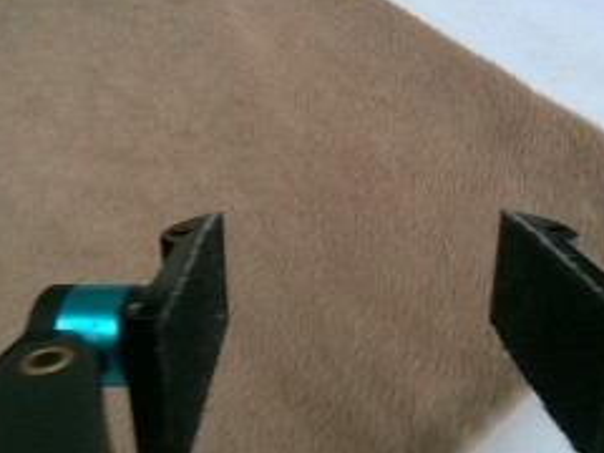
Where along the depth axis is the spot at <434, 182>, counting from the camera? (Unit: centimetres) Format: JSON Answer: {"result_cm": 21.4}
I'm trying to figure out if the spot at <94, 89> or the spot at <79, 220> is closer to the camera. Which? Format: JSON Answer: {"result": "spot at <79, 220>"}
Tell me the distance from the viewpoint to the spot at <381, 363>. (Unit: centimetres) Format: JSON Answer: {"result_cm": 17.9}
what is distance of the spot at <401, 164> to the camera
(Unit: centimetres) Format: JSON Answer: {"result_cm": 21.9}
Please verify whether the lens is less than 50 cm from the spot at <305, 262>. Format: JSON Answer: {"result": true}
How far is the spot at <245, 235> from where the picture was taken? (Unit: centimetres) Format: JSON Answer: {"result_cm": 20.7}
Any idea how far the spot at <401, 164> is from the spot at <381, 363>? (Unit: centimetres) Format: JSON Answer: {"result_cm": 8.1}
